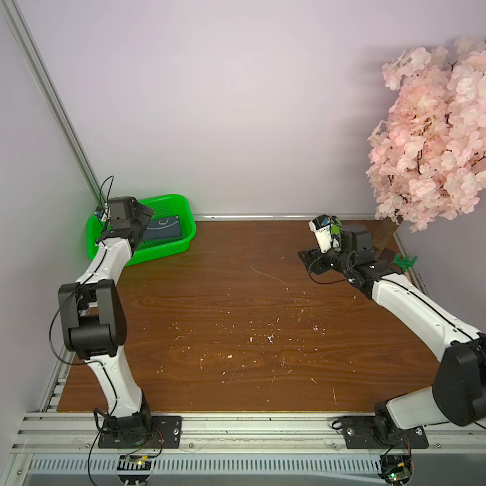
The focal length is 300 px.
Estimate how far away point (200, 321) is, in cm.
94.5
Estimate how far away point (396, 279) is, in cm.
58.2
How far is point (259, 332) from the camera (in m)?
0.921
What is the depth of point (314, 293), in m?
1.006
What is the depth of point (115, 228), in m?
0.759
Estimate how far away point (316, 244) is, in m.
0.767
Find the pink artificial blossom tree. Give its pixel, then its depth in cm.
(433, 149), 68.9 cm
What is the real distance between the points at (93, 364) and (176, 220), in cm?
68.4
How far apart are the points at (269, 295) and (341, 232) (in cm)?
40.2
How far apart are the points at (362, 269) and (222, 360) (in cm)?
48.3
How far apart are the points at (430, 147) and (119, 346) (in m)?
0.791
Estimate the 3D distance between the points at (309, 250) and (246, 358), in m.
0.368
